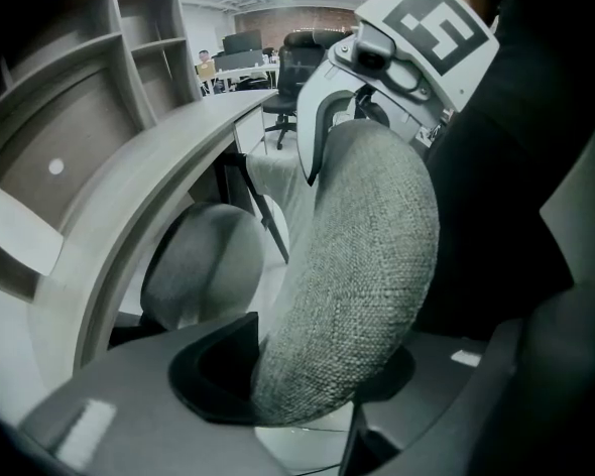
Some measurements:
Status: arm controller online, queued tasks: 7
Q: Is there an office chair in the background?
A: Yes, there is a dark office chair in the background.
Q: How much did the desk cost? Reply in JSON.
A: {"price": null, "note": "can't tell from the photo"}
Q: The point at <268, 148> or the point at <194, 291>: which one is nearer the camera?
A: The point at <194, 291>
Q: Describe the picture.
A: A wide-angle view of an office shows a grey woven, padded object between dark gripper parts and a white gripper, with a desk, shelves and chairs around it.
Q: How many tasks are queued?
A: There are 7 tasks queued.
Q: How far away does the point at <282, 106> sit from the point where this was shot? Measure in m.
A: 1.155m
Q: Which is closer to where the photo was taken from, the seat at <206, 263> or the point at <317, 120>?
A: The point at <317, 120>
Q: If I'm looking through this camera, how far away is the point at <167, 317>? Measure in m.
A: 0.308m
